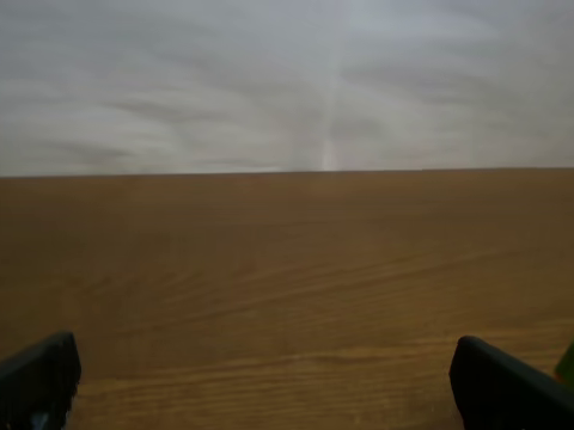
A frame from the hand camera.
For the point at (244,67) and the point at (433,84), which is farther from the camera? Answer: point at (433,84)
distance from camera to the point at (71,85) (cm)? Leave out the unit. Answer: 51.9
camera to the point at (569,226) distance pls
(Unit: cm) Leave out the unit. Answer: 59.1
